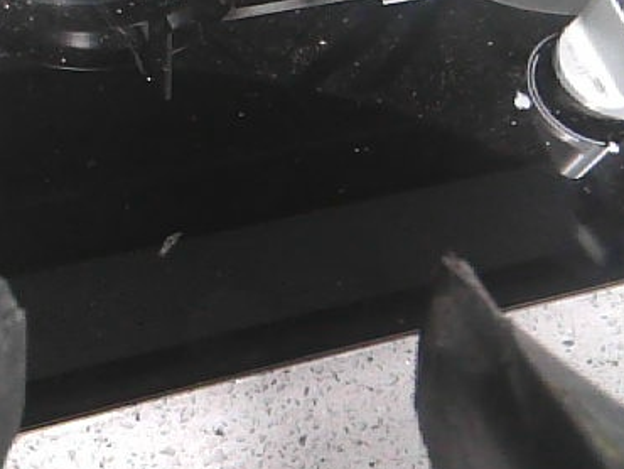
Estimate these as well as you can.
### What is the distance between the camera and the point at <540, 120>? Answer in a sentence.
The camera is 30.3 cm from the point at <540, 120>.

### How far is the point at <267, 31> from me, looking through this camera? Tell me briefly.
Roughly 30.2 cm from the viewpoint.

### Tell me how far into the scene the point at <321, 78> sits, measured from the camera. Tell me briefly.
Looks like 29.7 cm.

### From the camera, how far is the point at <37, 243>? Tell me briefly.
Approximately 25.7 cm.

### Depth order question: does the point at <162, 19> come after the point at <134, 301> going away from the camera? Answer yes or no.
yes

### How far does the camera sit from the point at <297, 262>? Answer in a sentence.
It's about 26.9 cm away.

